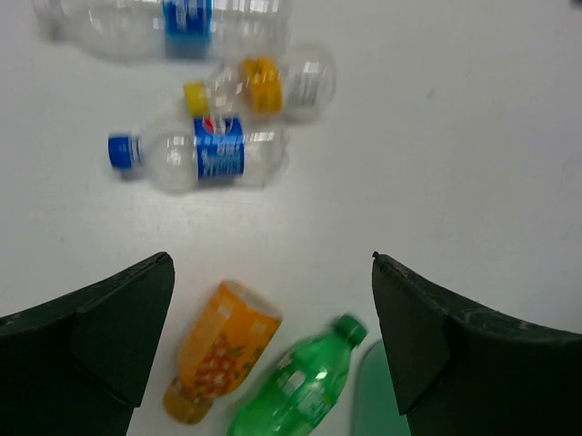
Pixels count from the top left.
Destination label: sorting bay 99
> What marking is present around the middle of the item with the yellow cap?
It has an orange-yellow band around its middle.
> Should the end effector go left or right so it's aligned with the green bottle @ (x=296, y=387)? Tell me briefly.
It's right for the green bottle @ (x=296, y=387).
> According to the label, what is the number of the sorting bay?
Sorting bay 99
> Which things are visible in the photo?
Three clear bottles, an orange bottle, a green bottle, part of a teal object and two black gripper fingers are visible on a pale surface.
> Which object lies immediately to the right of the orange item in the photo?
A green bottle lies immediately to the right of the orange item.
